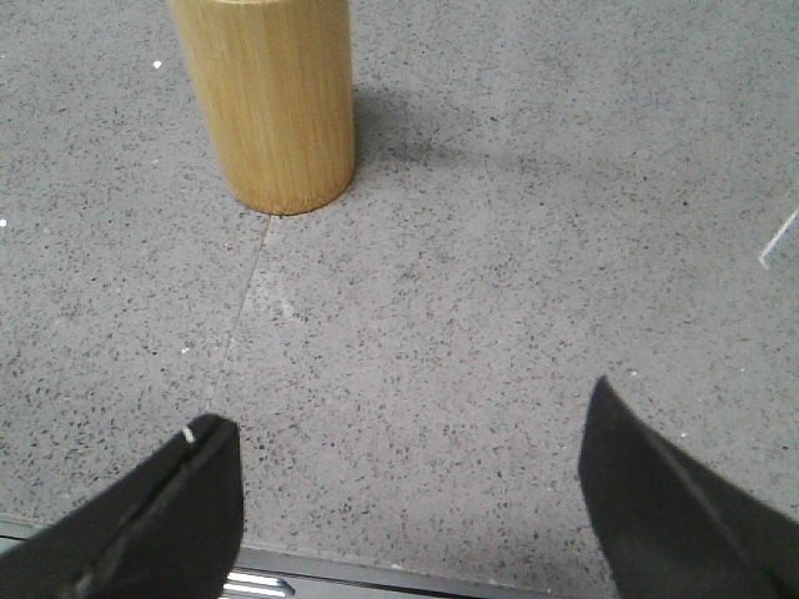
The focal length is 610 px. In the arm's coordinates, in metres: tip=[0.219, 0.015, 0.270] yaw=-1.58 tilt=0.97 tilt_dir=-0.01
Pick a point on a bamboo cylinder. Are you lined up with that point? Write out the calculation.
Bamboo cylinder: pixel (267, 61)
Spot straight below the gripper: (415, 595)
Error right in the image ≈ -0.058 m
Error up in the image ≈ 0.193 m
Image right, in the arm's axes = (cos(yaw), sin(yaw)) = (cos(-1.58), sin(-1.58)) = (-0.009, -1.000)
Image up, in the arm's axes = (-sin(yaw), cos(yaw)) = (1.000, -0.009)
Move = error right × image right + error up × image up = -0.058 × (-0.009, -1.000) + 0.193 × (1.000, -0.009) = (0.194, 0.056) m
Target = tip + move = (0.219, 0.015) + (0.194, 0.056) = (0.413, 0.071) m
Length of the move = √(0.194² + 0.056²) = 0.202 m
Lined up (within 0.02 m)? 0.202 ≥ 0.02, so no
